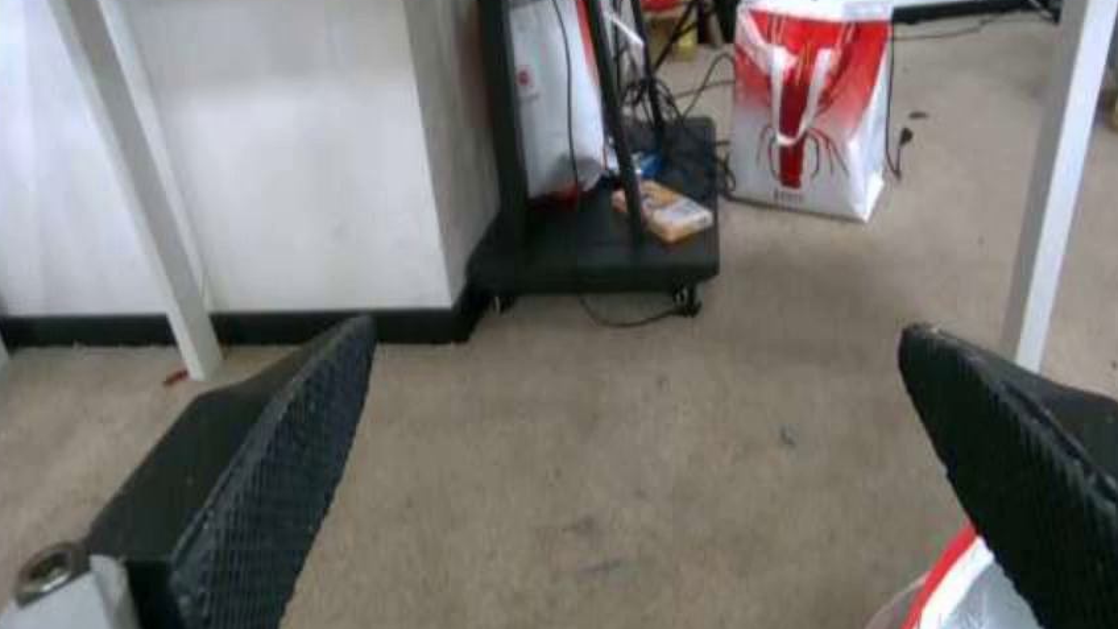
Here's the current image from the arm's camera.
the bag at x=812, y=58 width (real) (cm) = 27.6
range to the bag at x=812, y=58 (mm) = 1153
